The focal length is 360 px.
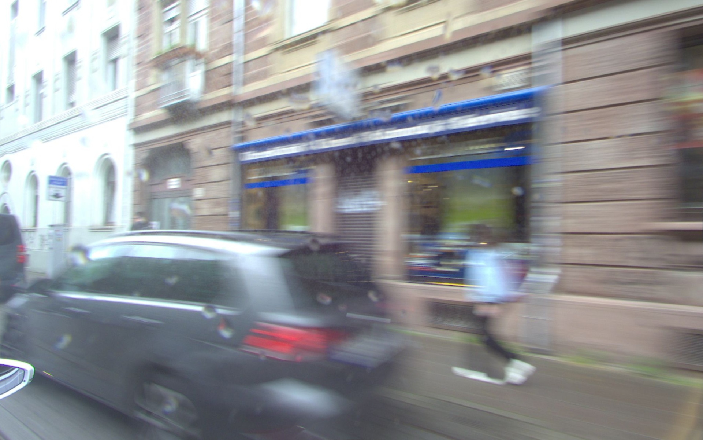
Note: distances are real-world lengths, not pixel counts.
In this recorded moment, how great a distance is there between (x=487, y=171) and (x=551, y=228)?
4.95 feet

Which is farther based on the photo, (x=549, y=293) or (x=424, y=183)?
(x=424, y=183)

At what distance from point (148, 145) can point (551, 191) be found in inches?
369

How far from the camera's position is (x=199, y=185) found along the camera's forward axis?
8121mm

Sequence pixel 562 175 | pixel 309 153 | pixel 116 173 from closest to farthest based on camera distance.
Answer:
pixel 562 175
pixel 309 153
pixel 116 173

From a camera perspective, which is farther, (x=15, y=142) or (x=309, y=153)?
(x=15, y=142)

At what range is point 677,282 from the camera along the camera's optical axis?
3.70 meters

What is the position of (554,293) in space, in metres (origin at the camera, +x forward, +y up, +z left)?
(4.42, -0.79, -2.49)

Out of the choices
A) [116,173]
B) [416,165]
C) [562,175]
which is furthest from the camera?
[116,173]

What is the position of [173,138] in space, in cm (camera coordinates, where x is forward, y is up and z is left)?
(874, 207, 434)

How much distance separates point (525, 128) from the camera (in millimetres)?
4731

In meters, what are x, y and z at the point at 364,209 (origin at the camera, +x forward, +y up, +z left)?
(6.20, 0.28, -0.21)

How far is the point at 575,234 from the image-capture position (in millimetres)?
4222

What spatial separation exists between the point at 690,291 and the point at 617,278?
607mm

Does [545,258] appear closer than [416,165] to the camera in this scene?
Yes

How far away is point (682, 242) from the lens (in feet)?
12.3

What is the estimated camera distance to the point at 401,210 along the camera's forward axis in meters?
5.62

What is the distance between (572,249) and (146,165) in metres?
9.86

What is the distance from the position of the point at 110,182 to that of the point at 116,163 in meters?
1.08

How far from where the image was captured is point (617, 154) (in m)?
4.05

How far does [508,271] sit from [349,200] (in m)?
3.42

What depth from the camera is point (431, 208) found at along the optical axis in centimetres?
1100

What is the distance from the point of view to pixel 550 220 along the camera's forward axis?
4312 millimetres
